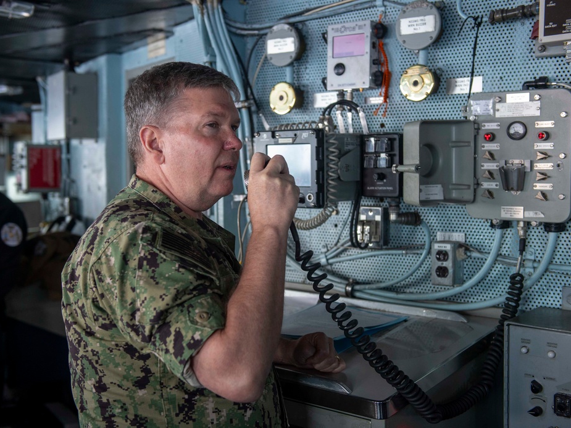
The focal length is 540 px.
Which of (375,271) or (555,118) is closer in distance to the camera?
(555,118)

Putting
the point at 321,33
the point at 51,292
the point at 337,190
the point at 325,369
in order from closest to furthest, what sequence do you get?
1. the point at 325,369
2. the point at 337,190
3. the point at 321,33
4. the point at 51,292

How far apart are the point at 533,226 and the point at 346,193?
69cm

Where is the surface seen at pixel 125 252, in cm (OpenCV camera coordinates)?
(-33, 8, 111)

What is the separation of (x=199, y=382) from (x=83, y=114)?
3.34m

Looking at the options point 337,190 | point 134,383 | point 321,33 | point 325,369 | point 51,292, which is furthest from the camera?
point 51,292

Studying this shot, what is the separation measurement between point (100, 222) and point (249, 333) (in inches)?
17.2

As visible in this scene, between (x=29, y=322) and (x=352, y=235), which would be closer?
(x=352, y=235)

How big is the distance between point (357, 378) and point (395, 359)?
0.17 metres

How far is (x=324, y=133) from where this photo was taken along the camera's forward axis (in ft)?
6.60

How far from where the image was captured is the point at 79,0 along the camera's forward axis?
270 cm

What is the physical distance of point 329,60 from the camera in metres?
2.31

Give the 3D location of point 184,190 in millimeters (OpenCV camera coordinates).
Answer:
(-254, -60, 1361)

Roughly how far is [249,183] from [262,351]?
449mm

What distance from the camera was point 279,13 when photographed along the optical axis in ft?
8.46

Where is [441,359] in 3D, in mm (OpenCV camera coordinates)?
(481, 452, 1660)

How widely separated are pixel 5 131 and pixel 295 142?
6.67 metres

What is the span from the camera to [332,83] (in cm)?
231

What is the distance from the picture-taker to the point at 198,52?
295 cm

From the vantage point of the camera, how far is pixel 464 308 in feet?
6.74

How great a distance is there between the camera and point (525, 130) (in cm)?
187

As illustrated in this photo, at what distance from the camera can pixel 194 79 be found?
134 cm

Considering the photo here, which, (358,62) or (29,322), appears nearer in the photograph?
(358,62)
